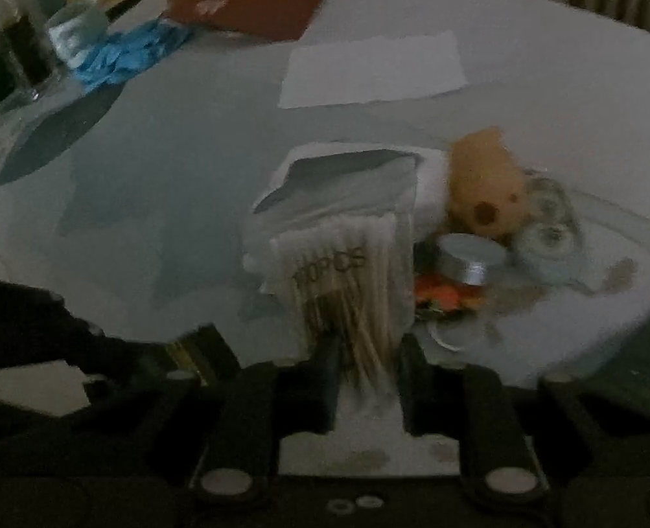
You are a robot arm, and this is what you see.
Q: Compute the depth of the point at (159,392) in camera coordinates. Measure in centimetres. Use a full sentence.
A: From the viewpoint of this photo, the point at (159,392) is 8.6 centimetres away.
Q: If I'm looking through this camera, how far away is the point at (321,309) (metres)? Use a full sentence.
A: The point at (321,309) sits 0.141 metres from the camera.
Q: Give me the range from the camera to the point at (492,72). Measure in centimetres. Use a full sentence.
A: The estimated depth of the point at (492,72) from the camera is 40.4 centimetres.
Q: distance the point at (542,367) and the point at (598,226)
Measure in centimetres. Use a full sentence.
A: The direct distance between the point at (542,367) and the point at (598,226) works out to 11.5 centimetres.
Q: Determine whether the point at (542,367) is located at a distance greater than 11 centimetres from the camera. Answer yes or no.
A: yes
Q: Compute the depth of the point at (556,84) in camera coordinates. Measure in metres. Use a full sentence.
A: The range from the camera to the point at (556,84) is 0.380 metres.
